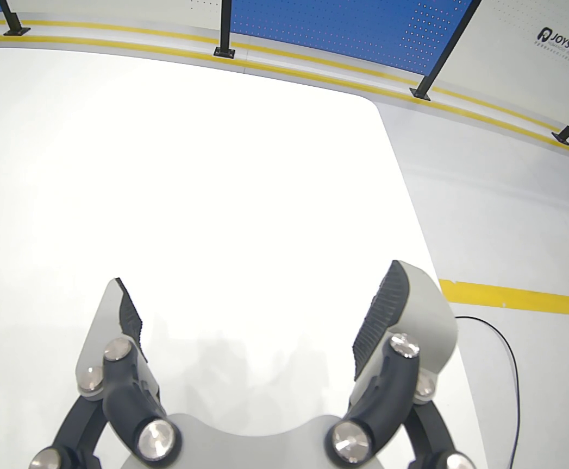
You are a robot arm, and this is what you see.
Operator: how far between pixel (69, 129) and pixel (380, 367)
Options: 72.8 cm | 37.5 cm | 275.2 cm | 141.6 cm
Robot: 37.5 cm
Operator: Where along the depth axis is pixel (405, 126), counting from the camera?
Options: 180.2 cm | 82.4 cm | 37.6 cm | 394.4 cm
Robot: 180.2 cm
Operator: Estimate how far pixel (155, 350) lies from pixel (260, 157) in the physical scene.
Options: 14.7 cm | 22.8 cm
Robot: 22.8 cm
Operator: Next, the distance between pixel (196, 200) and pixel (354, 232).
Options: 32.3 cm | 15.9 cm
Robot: 15.9 cm
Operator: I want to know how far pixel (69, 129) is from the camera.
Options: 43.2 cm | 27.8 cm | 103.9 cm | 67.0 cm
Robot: 27.8 cm
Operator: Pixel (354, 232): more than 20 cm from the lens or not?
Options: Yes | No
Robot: Yes
